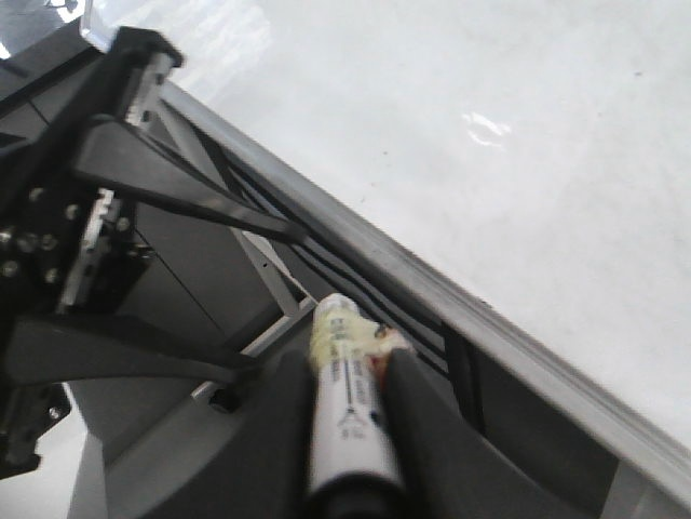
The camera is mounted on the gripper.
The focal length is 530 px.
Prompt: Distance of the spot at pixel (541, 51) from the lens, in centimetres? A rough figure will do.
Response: 24 cm.

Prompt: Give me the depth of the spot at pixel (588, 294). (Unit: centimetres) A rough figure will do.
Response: 23 cm.

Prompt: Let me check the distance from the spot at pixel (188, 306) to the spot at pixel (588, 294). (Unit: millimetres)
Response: 1035 mm.

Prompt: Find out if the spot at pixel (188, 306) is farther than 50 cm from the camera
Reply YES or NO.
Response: YES.

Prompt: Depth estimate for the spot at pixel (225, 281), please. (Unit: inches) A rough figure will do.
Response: 46 in.

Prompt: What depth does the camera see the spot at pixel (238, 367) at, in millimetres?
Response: 189 mm.

